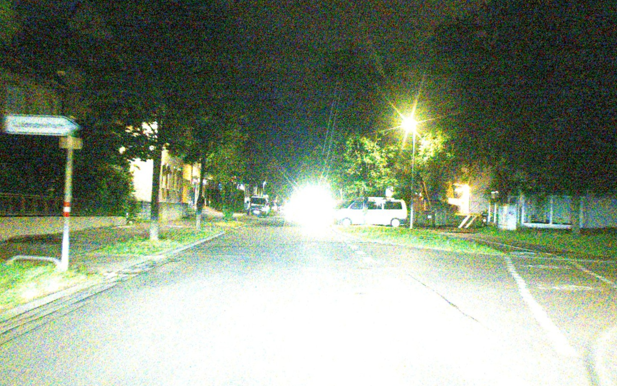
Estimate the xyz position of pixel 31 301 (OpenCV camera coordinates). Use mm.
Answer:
(-3924, 1461, 10277)

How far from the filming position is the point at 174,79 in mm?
22392

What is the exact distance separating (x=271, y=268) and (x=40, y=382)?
10927mm

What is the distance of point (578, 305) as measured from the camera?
36.5ft

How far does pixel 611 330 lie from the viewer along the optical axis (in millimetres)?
8548

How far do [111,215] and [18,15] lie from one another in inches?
940

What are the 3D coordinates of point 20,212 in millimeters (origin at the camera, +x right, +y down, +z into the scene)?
(-9594, 628, 24180)

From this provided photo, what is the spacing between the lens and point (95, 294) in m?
11.9

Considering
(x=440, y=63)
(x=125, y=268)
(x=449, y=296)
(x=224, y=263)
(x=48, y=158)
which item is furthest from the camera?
(x=440, y=63)

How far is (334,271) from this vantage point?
16.5 metres

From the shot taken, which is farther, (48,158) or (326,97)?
(326,97)

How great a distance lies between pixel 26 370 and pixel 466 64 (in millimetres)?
40894

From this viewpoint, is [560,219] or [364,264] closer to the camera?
[364,264]

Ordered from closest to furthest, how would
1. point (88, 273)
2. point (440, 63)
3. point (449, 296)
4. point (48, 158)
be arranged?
point (449, 296), point (88, 273), point (48, 158), point (440, 63)

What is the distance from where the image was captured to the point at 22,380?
20.1ft

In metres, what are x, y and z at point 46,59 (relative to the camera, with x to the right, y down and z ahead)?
(-7.83, -3.79, 21.71)

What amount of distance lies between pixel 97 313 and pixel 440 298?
5.41 meters

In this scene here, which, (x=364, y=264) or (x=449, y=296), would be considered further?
(x=364, y=264)

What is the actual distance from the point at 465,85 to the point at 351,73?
26.8ft

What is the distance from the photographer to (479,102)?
3700 centimetres

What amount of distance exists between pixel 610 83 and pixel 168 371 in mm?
21278

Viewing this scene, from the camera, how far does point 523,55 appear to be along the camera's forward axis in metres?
31.0

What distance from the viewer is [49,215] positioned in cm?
2591
